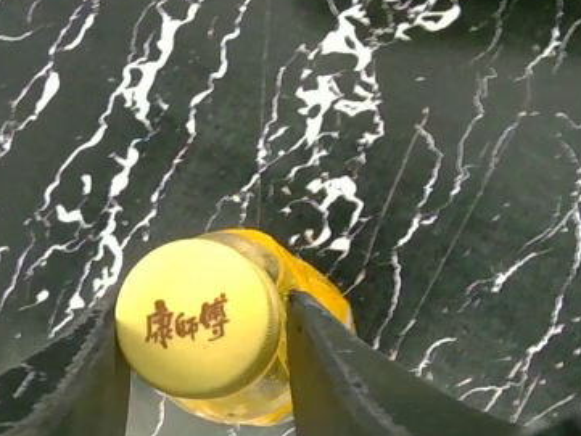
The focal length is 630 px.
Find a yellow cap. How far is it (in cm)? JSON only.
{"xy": [198, 312], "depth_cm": 11.3}
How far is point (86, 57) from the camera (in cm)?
37.6
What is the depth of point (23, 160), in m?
0.373
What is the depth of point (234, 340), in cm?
11.1
